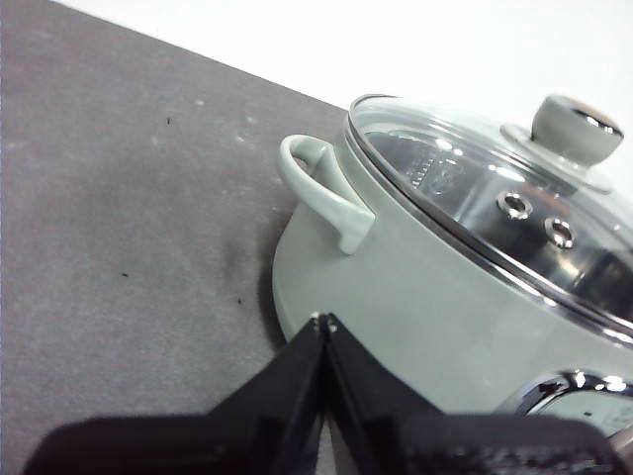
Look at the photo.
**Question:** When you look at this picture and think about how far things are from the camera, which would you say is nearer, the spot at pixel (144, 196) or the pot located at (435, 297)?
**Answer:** I'd say the pot located at (435, 297).

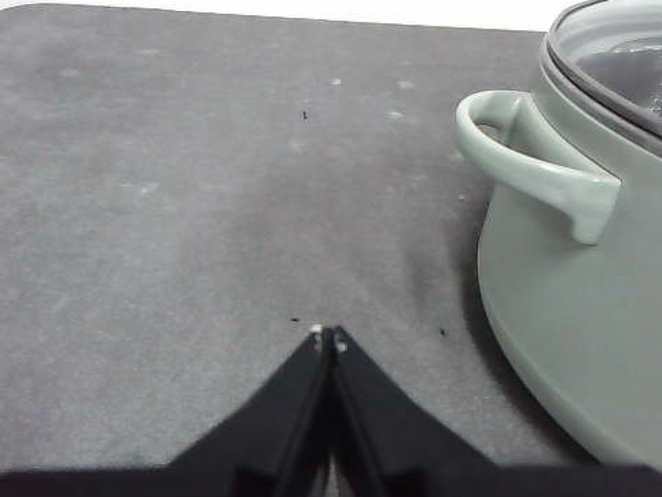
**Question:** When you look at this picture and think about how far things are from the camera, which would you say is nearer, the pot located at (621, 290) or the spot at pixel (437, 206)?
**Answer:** I'd say the pot located at (621, 290).

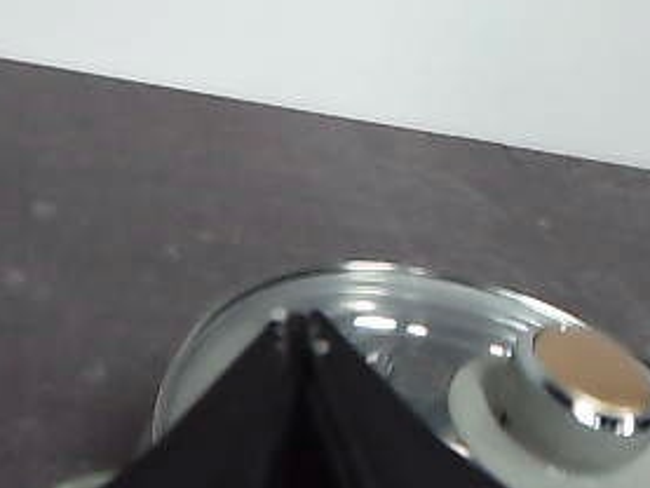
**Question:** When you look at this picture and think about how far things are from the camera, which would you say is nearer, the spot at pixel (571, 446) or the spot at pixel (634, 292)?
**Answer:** I'd say the spot at pixel (571, 446).

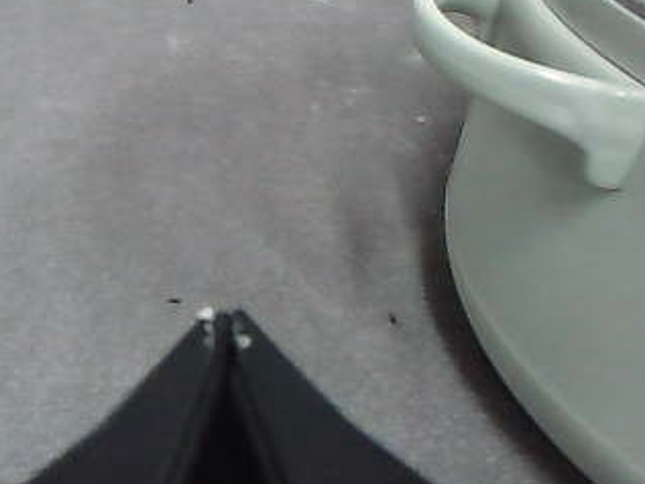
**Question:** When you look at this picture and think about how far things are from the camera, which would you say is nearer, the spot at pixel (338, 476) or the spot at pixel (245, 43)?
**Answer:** I'd say the spot at pixel (338, 476).

